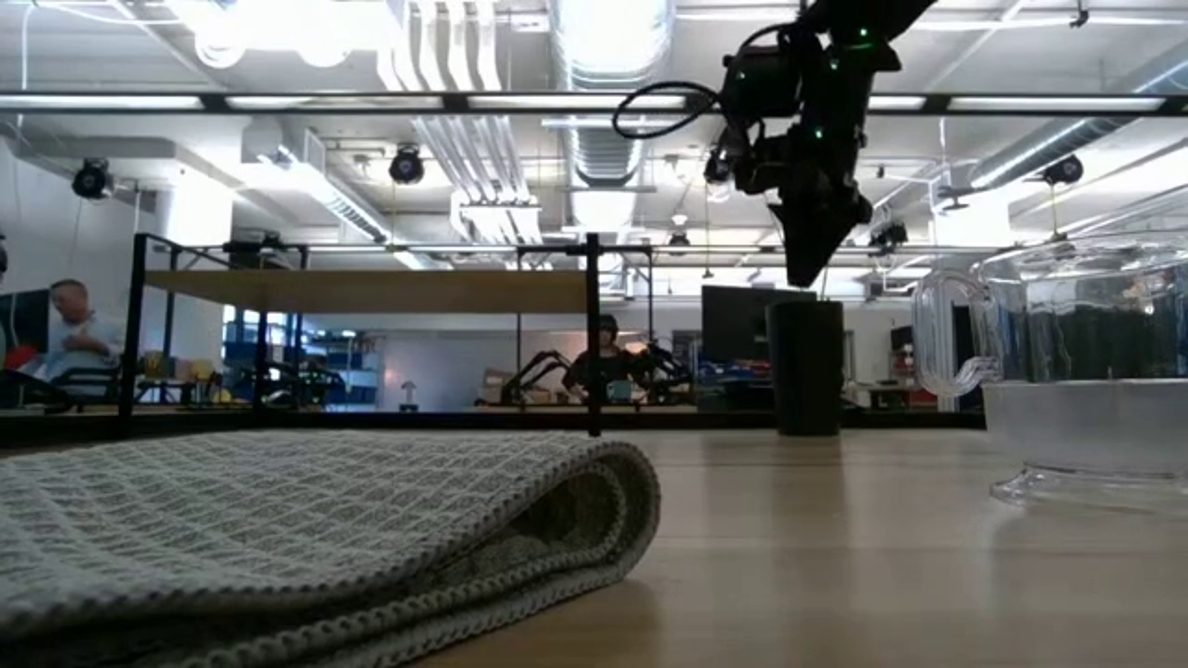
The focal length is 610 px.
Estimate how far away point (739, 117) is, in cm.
60.1
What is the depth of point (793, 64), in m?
0.56
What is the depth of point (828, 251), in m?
0.57
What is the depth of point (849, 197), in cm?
59.8
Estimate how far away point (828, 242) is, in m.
0.57
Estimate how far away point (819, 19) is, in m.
0.53
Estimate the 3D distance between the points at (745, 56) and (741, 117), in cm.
5.9
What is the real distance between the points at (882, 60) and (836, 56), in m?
0.04
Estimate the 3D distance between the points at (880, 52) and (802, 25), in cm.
7.2
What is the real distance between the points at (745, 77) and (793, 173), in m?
0.15
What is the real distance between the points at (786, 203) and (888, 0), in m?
0.18
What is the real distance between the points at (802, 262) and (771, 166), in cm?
10.2
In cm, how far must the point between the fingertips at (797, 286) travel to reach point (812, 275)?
1.9
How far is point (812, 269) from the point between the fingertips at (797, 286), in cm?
2.3
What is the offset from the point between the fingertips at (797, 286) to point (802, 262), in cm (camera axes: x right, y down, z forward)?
-0.3, -2.0, -2.5
